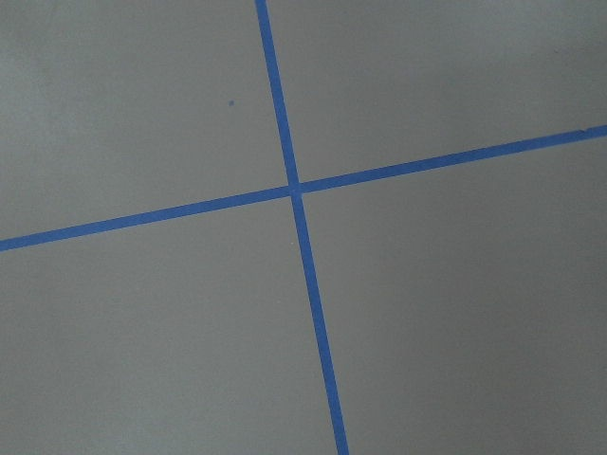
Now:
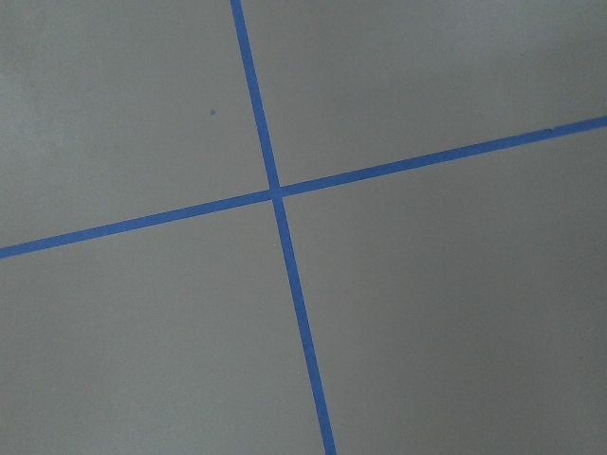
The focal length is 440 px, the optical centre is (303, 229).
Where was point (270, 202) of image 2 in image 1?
[289, 198]
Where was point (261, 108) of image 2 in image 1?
[281, 100]
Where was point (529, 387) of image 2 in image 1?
[550, 396]
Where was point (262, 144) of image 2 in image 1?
[281, 138]
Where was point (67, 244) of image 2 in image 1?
[78, 235]
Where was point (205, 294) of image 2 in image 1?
[219, 291]
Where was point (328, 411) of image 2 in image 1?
[342, 415]
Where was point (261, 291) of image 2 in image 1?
[277, 290]
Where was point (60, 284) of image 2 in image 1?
[70, 277]
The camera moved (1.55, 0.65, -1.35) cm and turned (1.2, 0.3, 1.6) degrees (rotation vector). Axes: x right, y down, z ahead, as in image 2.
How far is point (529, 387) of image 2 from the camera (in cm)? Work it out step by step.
Same point in image 1: (550, 396)
Lens distortion: small
With the camera's turn undone = (550, 396) rotated by (-1.2, -0.3, -1.6) degrees = (554, 399)
Parallax in x = 554 − 529 = 25 px
Pixels from centre = 554 − 303 = 251 px
Depth = (focal length × move right − pixels from centre × move ahead) / parallax = (440 × 1.55 − 251 × (-1.35)) / 25 = (682 − (-338.85)) / 25 = 1020.85 / 25 = 40.8 cm
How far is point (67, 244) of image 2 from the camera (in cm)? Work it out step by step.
Same point in image 1: (78, 235)
Lens distortion: small
With the camera's turn undone = (78, 235) rotated by (-1.2, -0.3, -1.6) degrees = (75, 251)
Parallax in x = 75 − 67 = 8 px, too small to triangulate
Depth ≈ 42.8 cm
